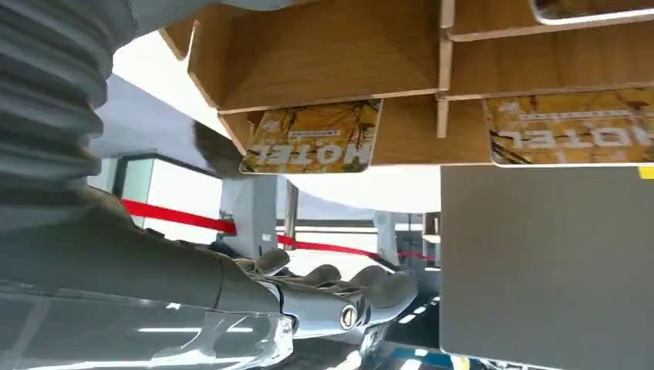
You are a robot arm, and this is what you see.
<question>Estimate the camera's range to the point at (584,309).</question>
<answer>0.213 m</answer>
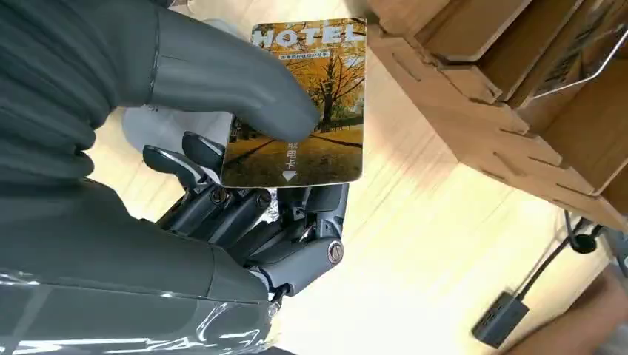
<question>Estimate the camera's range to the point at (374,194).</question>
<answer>0.287 m</answer>
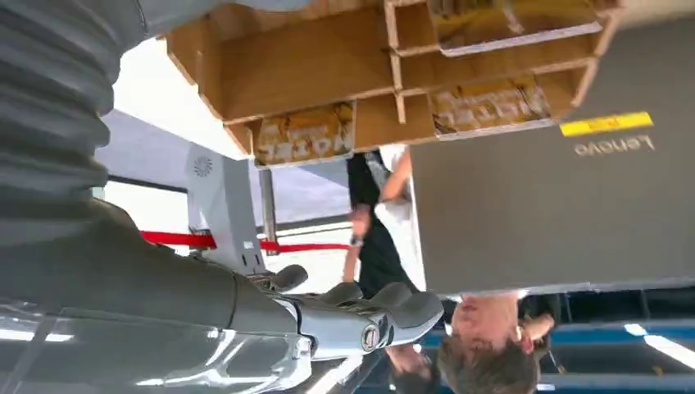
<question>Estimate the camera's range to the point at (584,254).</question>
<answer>0.278 m</answer>
